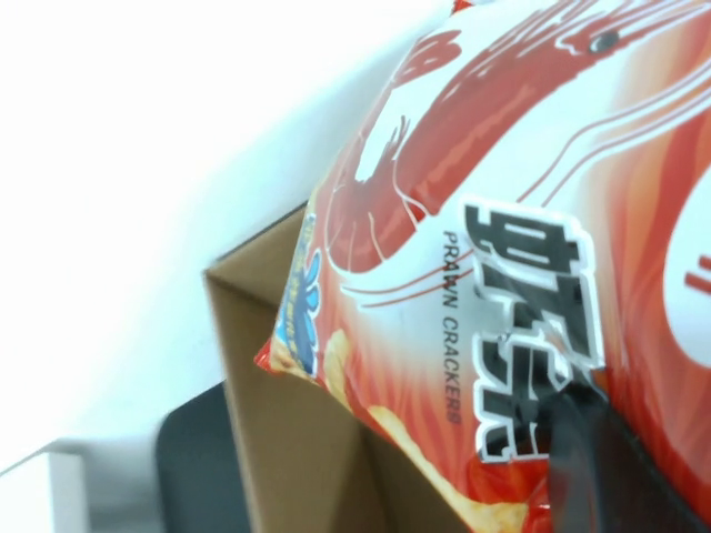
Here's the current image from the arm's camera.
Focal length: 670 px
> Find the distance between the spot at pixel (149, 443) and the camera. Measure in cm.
61.6 cm
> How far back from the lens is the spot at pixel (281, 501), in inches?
13.1 in
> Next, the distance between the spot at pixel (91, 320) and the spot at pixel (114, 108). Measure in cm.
17.8 cm
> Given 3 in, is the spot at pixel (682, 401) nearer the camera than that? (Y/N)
N
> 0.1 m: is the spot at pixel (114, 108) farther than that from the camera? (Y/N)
Y
